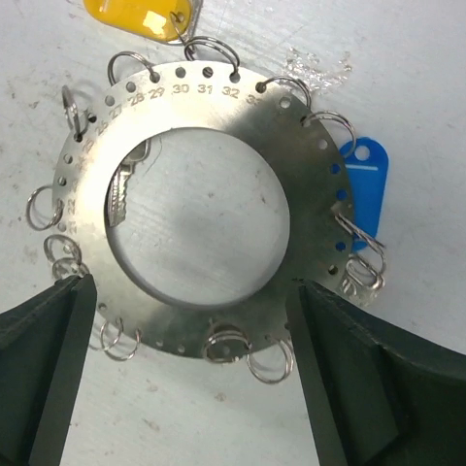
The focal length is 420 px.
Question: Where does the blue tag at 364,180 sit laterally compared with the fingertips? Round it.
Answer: Looks like 3 in right.

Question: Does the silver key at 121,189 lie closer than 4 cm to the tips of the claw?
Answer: no

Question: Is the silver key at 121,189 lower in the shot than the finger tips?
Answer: No.

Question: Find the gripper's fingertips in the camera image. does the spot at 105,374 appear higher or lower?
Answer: In the camera image, the spot at 105,374 appears lower than the gripper's fingertips.

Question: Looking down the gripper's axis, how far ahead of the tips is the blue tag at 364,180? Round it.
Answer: Close to 2 in.

